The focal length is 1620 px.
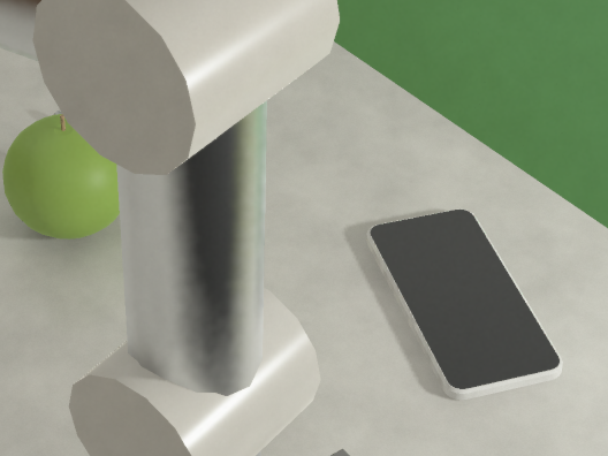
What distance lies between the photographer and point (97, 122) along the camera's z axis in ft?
1.876

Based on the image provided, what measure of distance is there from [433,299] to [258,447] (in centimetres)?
27.5

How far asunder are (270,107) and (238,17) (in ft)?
1.806

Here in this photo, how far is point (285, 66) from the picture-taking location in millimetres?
570

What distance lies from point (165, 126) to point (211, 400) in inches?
6.10

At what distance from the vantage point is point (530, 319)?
0.935 m

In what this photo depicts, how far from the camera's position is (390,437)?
876mm

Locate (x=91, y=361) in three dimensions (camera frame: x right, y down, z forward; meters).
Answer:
(-0.119, 0.075, 0.914)

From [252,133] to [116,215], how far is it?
402 mm

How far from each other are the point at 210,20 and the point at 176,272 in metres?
0.118

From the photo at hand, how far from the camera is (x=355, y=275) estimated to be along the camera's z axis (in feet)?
3.189

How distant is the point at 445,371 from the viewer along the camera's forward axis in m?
0.902

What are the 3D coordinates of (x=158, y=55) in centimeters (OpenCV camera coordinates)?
(-4.7, -5.6, 53.1)

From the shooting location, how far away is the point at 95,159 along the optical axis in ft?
3.117

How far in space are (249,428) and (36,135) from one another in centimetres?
34.0

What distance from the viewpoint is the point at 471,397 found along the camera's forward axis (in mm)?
896

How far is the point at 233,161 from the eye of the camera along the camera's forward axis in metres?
0.588

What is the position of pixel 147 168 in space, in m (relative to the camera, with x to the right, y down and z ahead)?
(-0.054, -0.021, 0.567)
